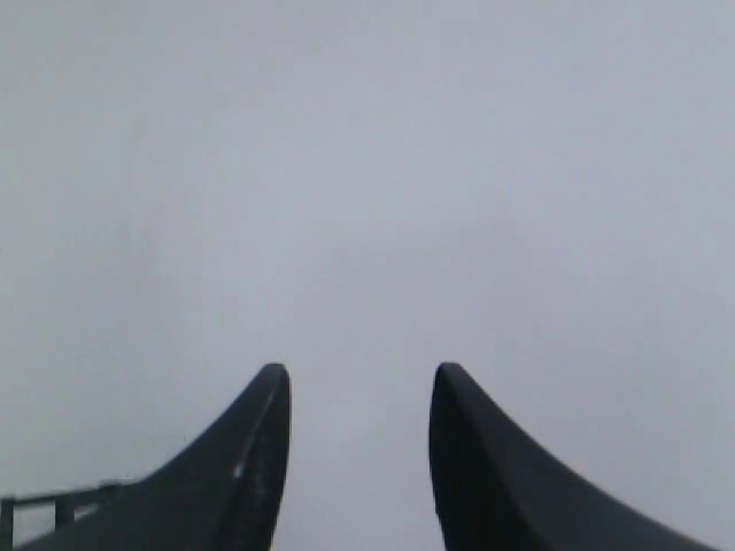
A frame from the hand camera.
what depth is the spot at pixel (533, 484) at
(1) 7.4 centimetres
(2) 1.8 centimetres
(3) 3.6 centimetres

(1) 7.4 centimetres

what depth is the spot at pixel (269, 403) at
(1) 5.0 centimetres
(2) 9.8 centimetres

(2) 9.8 centimetres

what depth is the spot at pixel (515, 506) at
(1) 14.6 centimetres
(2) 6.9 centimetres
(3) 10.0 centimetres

(2) 6.9 centimetres

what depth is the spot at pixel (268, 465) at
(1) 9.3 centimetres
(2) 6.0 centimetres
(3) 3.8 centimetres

(1) 9.3 centimetres

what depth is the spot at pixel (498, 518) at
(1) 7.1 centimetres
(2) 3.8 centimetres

(1) 7.1 centimetres

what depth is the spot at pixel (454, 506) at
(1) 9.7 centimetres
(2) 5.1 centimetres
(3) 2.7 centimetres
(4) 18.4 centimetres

(1) 9.7 centimetres

